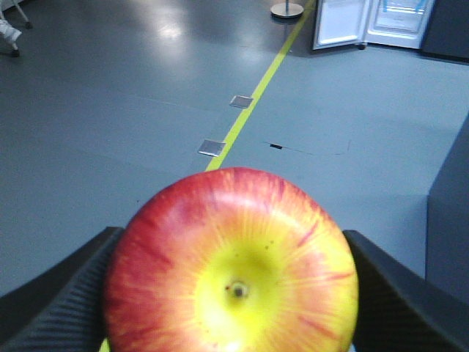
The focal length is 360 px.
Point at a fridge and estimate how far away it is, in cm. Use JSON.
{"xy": [344, 22], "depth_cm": 238.6}
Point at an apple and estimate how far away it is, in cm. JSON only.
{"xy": [231, 263], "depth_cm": 10.0}
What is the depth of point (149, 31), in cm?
293.0
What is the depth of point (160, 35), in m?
2.866
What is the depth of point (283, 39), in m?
2.714
